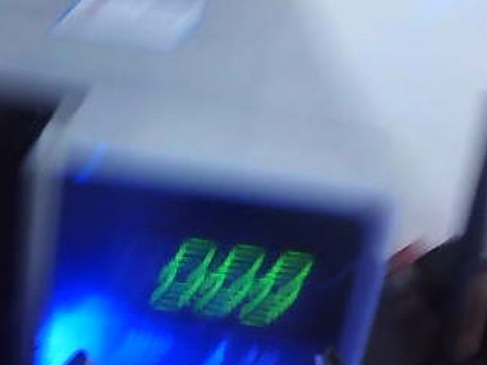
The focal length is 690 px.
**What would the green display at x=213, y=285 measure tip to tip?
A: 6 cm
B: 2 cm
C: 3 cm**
C: 3 cm

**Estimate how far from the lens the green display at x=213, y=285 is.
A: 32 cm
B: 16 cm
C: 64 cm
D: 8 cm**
B: 16 cm

